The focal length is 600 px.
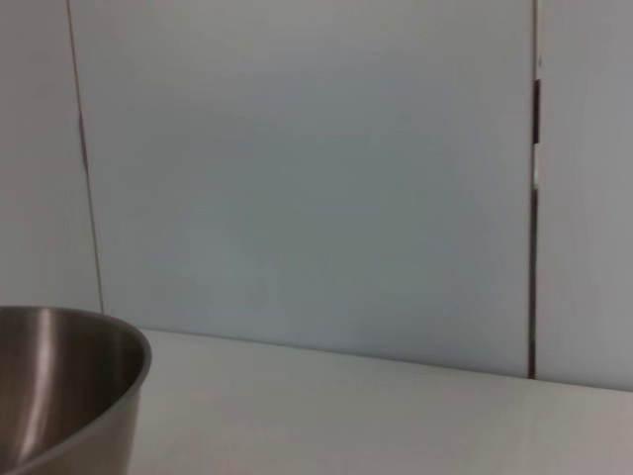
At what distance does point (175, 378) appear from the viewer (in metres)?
0.478

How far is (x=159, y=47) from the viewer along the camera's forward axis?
51.6 cm

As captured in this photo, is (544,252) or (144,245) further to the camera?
(144,245)

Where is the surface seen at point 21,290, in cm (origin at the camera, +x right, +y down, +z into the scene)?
(-32.9, 5.6, 65.9)

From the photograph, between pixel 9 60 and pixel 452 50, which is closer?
pixel 452 50

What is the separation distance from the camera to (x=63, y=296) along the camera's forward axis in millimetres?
633

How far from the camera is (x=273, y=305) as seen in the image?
52.4 cm

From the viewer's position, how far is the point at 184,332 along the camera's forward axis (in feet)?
1.882

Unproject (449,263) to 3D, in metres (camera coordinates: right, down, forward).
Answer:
(0.095, 0.019, 0.450)

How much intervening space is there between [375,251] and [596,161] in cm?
16.9

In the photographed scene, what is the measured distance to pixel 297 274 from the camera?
1.662 ft

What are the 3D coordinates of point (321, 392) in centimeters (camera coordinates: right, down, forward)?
(-0.1, 11.2, 43.7)

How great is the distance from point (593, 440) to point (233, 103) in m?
0.356

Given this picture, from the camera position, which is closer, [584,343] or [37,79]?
[584,343]

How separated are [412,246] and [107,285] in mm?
324

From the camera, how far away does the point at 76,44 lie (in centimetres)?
55.9

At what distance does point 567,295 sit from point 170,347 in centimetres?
33.4

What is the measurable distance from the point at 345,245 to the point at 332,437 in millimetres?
159

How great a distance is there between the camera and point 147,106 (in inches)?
21.03

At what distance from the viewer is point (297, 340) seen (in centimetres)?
52.4

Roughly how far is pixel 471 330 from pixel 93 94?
399mm
